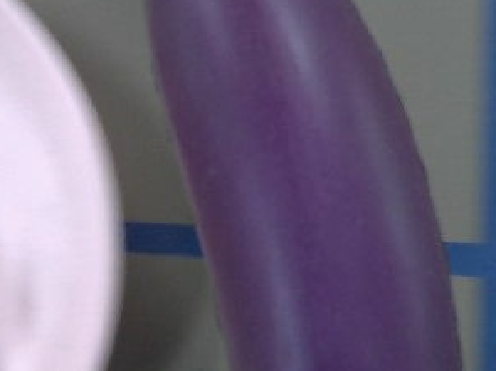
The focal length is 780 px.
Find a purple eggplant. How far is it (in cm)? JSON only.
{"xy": [306, 183], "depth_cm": 11.6}
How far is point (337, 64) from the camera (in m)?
0.12
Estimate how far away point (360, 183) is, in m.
0.12
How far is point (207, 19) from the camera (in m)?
0.12
